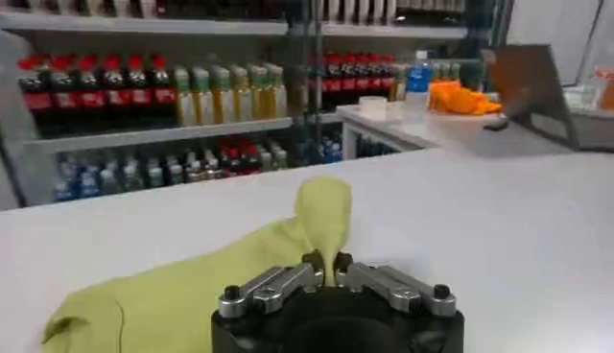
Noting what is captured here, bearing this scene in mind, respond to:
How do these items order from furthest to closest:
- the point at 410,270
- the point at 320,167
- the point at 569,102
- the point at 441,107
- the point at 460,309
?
the point at 569,102 > the point at 441,107 > the point at 320,167 > the point at 410,270 > the point at 460,309

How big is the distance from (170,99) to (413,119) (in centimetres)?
84.3

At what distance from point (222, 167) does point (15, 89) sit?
675 mm

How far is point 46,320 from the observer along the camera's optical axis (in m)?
0.263

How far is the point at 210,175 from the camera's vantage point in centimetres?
124.7

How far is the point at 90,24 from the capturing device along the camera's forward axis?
967 millimetres

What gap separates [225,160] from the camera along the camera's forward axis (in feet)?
4.227

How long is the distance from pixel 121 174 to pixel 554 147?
1340mm

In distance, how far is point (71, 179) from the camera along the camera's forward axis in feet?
3.670

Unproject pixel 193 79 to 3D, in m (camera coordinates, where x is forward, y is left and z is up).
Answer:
(1.171, 0.426, 0.377)

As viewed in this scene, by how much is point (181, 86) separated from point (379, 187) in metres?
0.916

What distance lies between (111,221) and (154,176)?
2.717 feet

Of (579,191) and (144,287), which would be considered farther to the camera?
(579,191)

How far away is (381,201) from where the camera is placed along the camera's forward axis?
470 mm

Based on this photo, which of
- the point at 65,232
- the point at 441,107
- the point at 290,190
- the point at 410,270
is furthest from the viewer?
the point at 441,107

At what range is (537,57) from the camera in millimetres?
705

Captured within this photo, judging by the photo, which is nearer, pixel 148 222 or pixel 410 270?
pixel 410 270

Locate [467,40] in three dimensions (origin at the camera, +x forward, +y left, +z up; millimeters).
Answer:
(1626, -826, 724)

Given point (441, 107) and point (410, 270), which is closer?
point (410, 270)

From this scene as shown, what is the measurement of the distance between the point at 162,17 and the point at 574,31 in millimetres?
3207

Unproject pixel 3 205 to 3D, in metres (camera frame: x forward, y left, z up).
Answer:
(1.230, 1.191, -0.098)

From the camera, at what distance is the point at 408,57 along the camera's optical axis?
1.837 m

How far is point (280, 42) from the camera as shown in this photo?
1302mm
